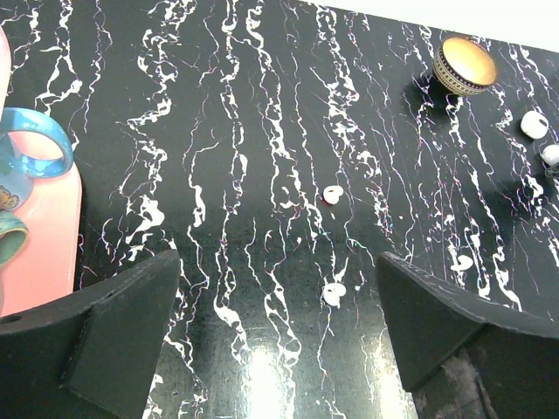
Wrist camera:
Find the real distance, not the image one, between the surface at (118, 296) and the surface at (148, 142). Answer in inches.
14.1 inches
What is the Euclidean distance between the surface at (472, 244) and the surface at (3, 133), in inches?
21.3 inches
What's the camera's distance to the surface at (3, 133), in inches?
9.6 inches
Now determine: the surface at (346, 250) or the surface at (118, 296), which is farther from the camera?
The surface at (346, 250)
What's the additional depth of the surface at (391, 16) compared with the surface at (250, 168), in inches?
8.2 inches
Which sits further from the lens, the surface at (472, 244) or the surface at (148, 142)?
The surface at (472, 244)
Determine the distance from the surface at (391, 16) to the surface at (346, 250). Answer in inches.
19.4 inches
